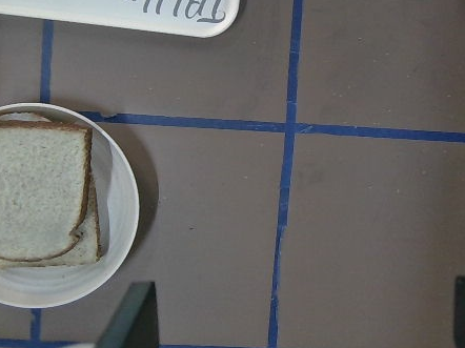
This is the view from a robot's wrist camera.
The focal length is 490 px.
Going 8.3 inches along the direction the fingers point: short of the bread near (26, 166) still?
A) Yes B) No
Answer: A
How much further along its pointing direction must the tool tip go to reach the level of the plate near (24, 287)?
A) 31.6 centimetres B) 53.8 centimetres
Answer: A
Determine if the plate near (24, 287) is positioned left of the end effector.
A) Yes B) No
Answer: A
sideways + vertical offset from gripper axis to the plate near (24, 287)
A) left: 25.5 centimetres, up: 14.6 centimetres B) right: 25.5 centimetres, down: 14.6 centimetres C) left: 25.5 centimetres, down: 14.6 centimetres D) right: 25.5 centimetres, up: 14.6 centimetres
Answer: C
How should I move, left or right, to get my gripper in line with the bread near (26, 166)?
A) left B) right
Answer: A
